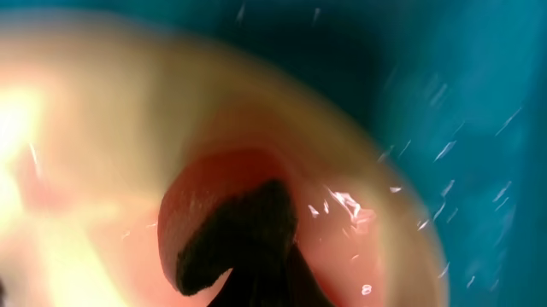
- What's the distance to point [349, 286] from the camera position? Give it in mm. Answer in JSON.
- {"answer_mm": 111}
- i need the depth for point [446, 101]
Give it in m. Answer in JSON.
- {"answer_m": 0.078}
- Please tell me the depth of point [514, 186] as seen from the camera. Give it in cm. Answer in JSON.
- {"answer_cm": 8.7}
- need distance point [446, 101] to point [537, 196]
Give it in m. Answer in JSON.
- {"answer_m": 0.046}
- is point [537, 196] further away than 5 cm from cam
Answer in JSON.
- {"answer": true}
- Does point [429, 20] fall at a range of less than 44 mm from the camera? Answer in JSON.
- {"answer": false}
